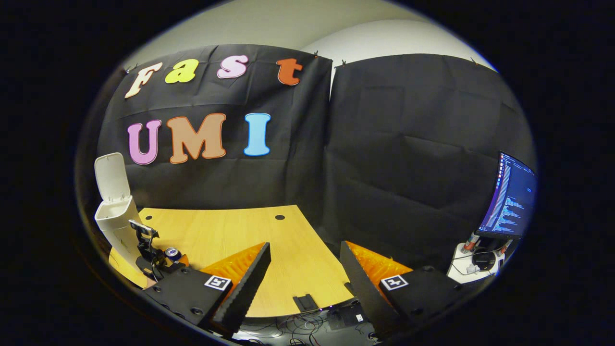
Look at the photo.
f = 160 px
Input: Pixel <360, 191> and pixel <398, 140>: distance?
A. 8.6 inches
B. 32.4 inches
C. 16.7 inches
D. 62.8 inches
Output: C
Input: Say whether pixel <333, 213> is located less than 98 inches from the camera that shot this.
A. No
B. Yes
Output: B
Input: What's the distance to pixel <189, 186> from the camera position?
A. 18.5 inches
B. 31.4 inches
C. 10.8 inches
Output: B
